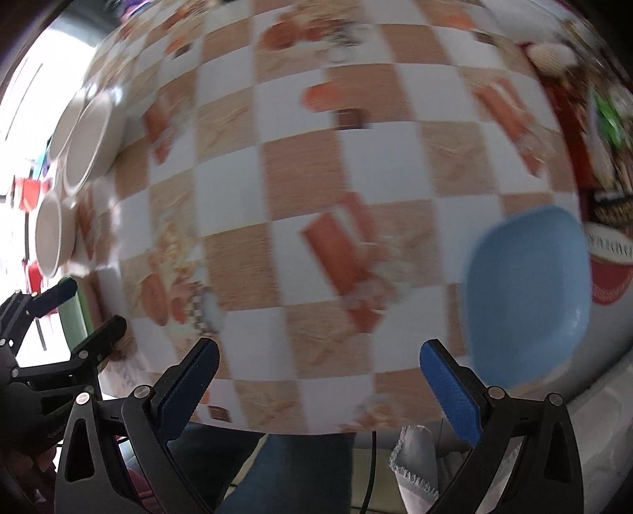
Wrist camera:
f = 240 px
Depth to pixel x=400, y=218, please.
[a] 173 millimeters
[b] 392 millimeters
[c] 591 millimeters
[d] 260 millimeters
[a] 173 millimeters
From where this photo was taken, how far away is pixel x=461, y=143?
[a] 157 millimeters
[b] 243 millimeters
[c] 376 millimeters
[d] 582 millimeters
[a] 157 millimeters
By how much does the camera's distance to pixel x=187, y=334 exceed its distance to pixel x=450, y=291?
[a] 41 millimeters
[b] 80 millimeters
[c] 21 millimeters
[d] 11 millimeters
[a] 41 millimeters
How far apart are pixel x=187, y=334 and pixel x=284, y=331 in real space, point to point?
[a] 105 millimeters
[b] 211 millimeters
[a] 105 millimeters
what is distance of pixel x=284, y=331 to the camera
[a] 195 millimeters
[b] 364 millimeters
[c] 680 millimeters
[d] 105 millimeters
[a] 195 millimeters
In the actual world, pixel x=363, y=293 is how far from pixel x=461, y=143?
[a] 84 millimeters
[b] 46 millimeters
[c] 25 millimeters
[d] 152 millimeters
[d] 152 millimeters
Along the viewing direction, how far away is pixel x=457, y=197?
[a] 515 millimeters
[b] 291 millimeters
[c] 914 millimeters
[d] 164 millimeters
[d] 164 millimeters
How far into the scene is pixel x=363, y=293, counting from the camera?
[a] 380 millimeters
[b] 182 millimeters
[b] 182 millimeters
